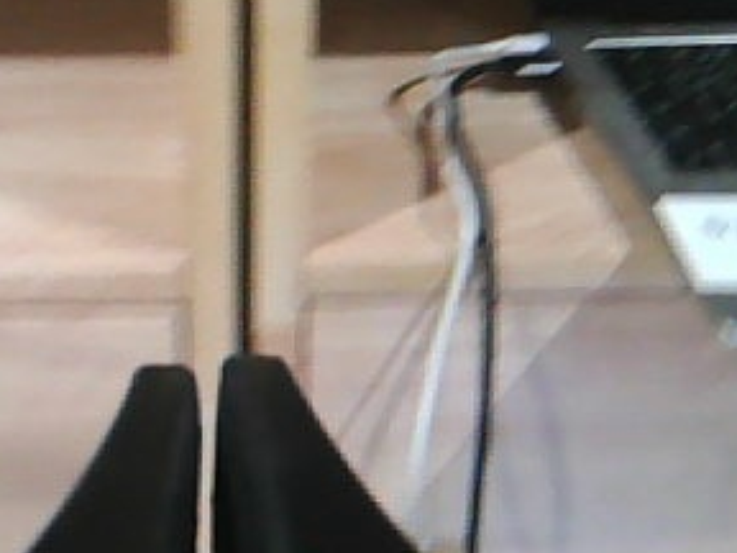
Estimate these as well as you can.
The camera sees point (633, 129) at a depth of 0.50m.
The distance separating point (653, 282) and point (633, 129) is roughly 0.08m.
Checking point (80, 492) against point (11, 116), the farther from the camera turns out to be point (11, 116).
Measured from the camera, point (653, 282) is 0.45m away.
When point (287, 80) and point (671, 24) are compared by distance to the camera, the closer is point (287, 80).
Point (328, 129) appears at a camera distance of 0.52m.
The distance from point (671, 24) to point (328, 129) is 0.18m.
